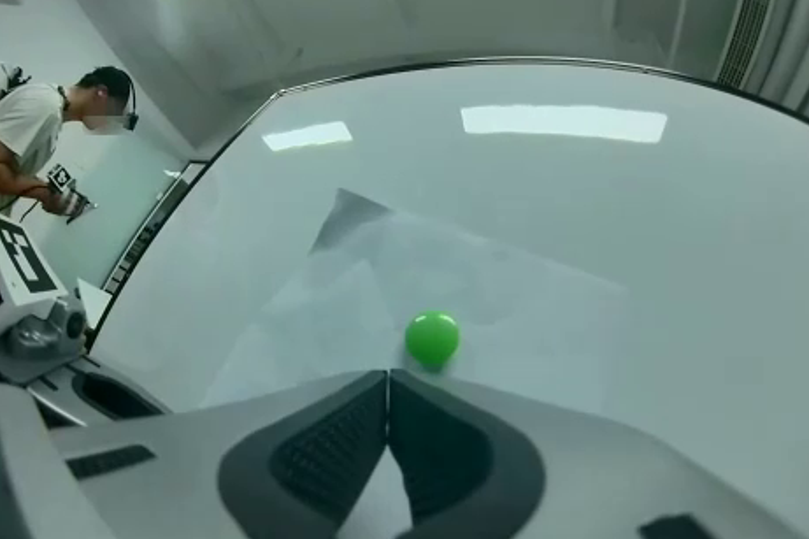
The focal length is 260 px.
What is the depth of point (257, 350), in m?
0.17
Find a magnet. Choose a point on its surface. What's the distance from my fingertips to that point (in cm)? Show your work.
Where the fingertips would meet: at (374, 367), depth: about 10.7 cm
Magnet: at (432, 337), depth: about 13.9 cm
Ahead = object depth - fingertip depth = 13.9 - 10.7 = 3.2 cm
Right of the fingertips: about 3.0 cm
Down from the fingertips: about -0.1 cm
Distance = sqrt(ahead^2 + right^2 + down^2) = sqrt(3.2^2 + 3.0^2 + (-0.1)^2) = 4.4 cm
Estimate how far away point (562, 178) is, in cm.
17.4
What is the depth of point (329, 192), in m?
0.24
